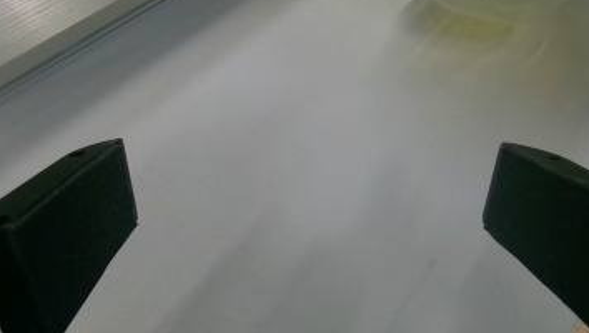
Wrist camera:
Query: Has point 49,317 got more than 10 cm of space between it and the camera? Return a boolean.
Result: False
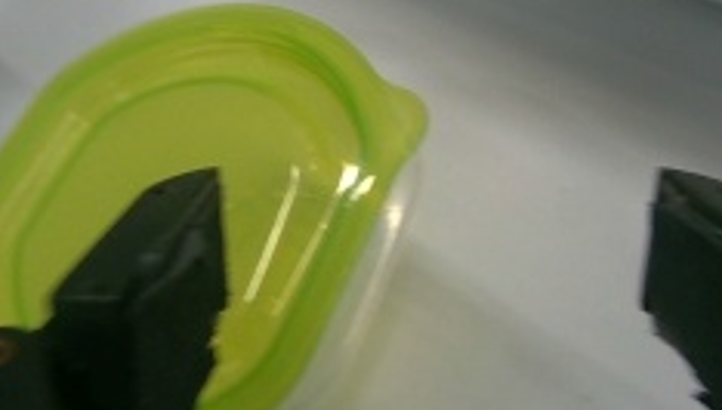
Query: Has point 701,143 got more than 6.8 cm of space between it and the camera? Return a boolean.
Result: True
